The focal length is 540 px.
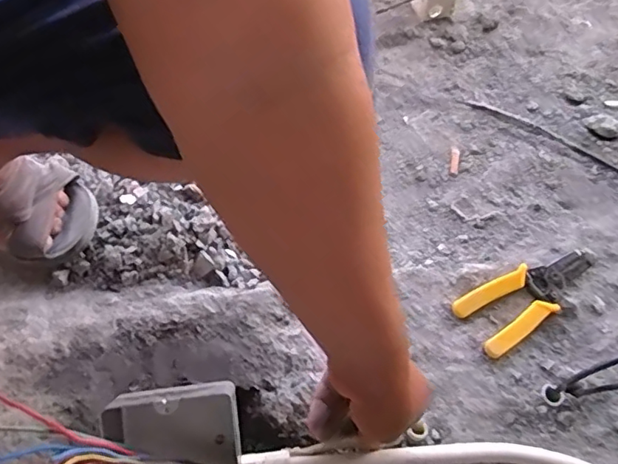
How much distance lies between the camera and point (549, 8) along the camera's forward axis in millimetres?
810

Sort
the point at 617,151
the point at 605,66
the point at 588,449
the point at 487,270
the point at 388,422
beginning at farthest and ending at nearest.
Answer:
the point at 605,66 → the point at 617,151 → the point at 487,270 → the point at 588,449 → the point at 388,422

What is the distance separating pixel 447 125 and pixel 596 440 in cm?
39.0

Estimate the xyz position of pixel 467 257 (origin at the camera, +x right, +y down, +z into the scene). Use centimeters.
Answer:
(16.8, 2.7, 57.5)

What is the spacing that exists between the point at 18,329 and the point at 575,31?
0.81 meters

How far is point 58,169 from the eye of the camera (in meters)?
0.60

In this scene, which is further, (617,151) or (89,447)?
(617,151)

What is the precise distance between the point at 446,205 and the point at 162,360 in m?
0.35

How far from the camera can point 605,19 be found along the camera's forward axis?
0.79 m

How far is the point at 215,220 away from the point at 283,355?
165 mm

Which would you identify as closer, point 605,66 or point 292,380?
point 292,380

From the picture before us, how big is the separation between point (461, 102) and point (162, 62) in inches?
22.82

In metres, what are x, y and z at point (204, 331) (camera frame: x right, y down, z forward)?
(-0.101, 0.096, 0.524)

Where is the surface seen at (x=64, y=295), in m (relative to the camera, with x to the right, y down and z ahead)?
(-0.254, 0.066, 0.563)

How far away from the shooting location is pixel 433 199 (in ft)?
2.07

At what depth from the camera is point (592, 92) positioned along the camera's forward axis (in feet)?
2.31

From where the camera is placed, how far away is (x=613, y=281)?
0.56 metres

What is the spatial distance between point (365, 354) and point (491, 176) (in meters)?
0.38

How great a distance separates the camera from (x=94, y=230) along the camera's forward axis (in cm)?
57.9

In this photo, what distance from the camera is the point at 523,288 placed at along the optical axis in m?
0.54

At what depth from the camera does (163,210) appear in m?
0.59

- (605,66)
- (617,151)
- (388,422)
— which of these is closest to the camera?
(388,422)

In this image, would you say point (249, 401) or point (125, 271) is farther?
point (125, 271)
